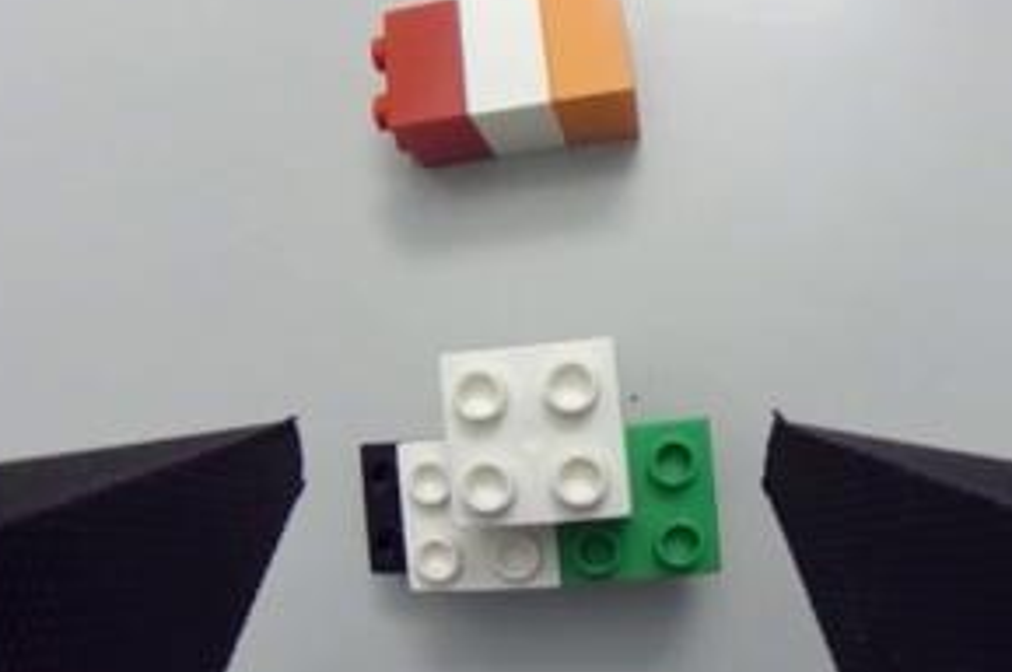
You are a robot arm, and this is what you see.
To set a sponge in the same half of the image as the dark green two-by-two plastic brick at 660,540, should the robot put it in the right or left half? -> Right.
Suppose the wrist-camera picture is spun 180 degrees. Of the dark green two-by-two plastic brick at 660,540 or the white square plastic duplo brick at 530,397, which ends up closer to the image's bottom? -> The white square plastic duplo brick.
